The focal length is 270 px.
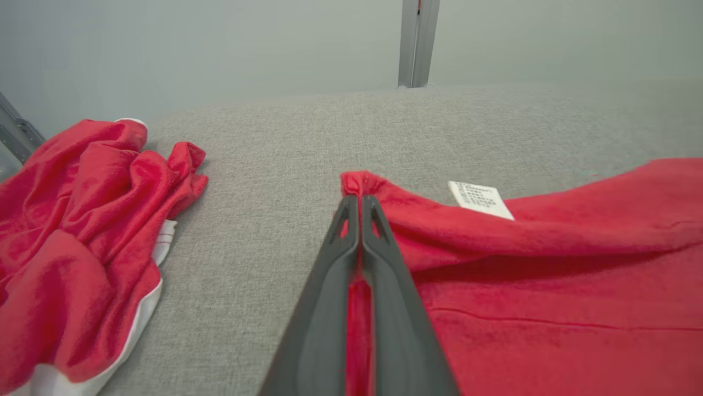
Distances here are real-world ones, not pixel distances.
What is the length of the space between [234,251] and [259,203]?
41 mm

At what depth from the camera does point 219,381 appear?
119 mm

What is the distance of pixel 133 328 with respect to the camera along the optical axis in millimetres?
127

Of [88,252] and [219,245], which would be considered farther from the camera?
[219,245]

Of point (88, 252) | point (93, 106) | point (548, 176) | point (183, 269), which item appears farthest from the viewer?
point (93, 106)

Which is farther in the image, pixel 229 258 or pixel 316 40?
pixel 316 40

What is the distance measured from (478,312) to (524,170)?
128 millimetres

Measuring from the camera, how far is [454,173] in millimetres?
203

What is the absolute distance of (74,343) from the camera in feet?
0.357

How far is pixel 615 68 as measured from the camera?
0.616m

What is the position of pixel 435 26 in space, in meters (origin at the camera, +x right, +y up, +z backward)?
(0.179, 0.342, -0.556)

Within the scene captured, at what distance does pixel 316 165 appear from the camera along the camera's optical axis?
0.728 feet

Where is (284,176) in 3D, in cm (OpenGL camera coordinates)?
(-5.3, 1.1, -21.4)

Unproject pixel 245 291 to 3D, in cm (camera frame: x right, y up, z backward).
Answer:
(-5.8, -5.7, -14.8)

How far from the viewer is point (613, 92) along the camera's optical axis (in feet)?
0.990

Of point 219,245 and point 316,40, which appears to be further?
point 316,40

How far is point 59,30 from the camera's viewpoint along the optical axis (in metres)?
0.517

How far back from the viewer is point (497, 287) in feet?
0.431

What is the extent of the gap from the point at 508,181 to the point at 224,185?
0.217m

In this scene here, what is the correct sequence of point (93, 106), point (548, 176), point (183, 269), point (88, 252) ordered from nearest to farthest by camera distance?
1. point (88, 252)
2. point (183, 269)
3. point (548, 176)
4. point (93, 106)

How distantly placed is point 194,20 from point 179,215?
529 mm

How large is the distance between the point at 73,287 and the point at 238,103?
0.268 metres

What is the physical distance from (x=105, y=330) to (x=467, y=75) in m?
0.723
